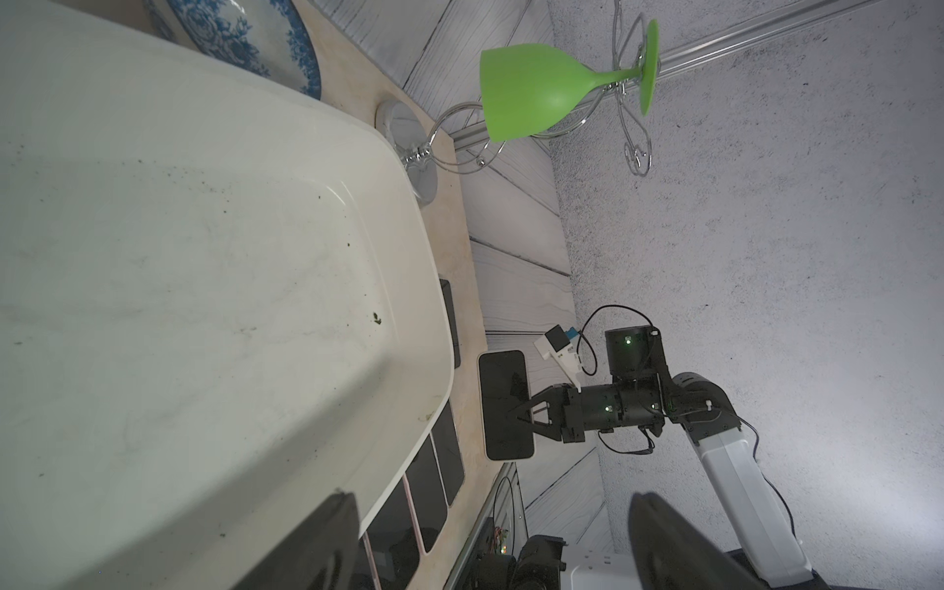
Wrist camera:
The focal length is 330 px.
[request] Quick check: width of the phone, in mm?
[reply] Best guess: 64 millimetres.
